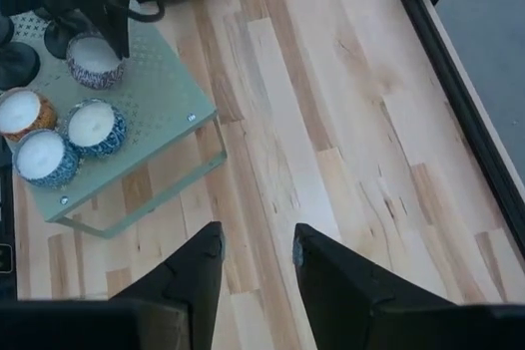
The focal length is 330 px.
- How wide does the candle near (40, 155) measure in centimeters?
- 5.5 cm
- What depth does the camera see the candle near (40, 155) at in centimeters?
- 33.9 cm
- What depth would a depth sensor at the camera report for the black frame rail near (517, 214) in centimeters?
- 44.3 cm
